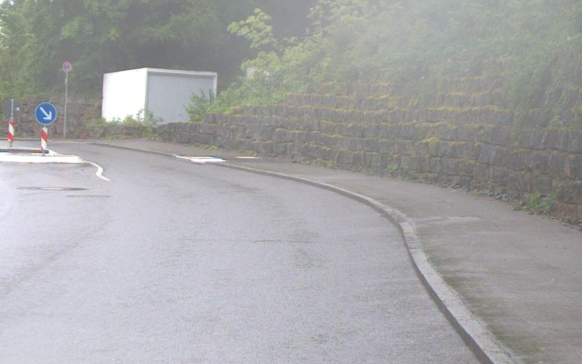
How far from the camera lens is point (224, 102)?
3006 inches

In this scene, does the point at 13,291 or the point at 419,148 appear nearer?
the point at 13,291

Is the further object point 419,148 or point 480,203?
point 419,148

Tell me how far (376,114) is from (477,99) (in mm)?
10196

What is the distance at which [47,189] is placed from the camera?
5892cm

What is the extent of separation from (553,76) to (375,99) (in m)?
19.7

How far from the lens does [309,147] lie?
2479 inches

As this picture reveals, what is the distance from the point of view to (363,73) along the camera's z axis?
59375 mm

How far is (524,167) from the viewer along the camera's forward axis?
1588 inches

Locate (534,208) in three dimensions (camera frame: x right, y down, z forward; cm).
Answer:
(416, 46, 3726)

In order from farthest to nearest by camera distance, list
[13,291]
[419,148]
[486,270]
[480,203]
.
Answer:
[419,148] > [480,203] > [486,270] > [13,291]

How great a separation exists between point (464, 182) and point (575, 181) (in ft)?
40.7

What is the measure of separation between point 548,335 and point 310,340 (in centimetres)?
172

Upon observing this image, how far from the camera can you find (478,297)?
18.8 metres

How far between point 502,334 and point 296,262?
9.15 meters

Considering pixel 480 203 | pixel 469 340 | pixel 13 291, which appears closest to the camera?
pixel 469 340

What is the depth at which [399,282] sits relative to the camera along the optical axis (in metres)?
21.8

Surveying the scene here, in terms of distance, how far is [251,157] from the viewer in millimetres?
68968

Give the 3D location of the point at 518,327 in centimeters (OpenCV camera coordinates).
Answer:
(165, 105, 1585)

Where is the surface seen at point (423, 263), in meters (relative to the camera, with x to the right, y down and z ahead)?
(1.54, 0.94, 25.26)

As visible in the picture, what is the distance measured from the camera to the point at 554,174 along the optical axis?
35801 millimetres

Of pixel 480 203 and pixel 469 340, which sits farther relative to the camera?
pixel 480 203

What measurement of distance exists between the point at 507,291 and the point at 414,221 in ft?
44.8
